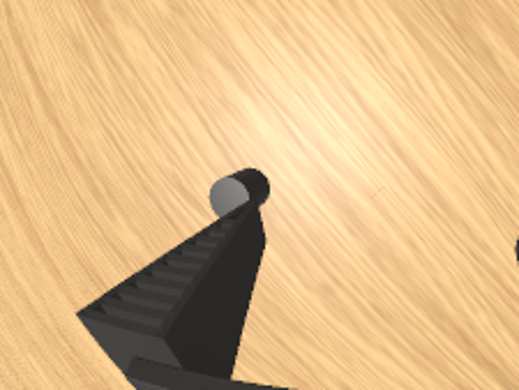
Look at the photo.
Is it more than 0.37 metres from the camera to point (19, 84)? Yes or no? Answer: No.
Compared with point (340, 360), is point (457, 303) farther from the camera? Yes or no? Answer: No.
If I'm looking through this camera, how far away is the cap at (238, 190)? I need it in metres. Just the number. Answer: 0.152
How far back from the lens is point (363, 296)? I need it in metres. Just the number. Answer: 0.169
